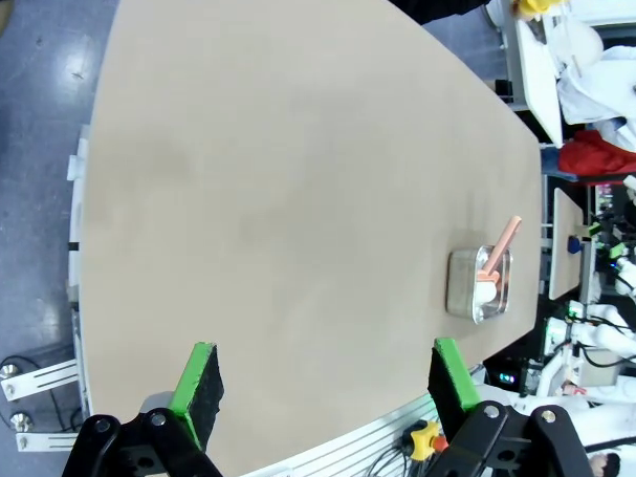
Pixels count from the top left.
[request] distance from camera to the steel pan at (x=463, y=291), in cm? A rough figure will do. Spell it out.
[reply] Fifty-seven centimetres
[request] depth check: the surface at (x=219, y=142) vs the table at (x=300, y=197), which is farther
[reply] The table at (x=300, y=197)
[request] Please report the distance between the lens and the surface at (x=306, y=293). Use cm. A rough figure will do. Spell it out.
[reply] Thirty-nine centimetres
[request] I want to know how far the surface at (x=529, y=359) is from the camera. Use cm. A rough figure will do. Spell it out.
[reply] One hundred seventy-six centimetres
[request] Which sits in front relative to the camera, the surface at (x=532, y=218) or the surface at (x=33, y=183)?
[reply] The surface at (x=33, y=183)
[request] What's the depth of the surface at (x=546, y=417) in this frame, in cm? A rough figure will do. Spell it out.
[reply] Nine centimetres
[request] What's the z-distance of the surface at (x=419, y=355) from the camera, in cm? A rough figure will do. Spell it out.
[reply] Fifty-five centimetres
